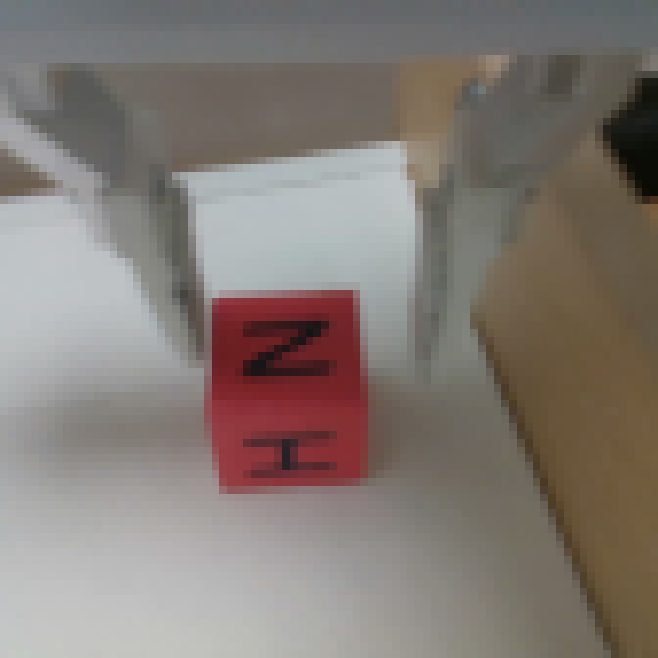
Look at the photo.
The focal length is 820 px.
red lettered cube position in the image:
x=293, y=395
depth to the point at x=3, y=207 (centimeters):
25.6
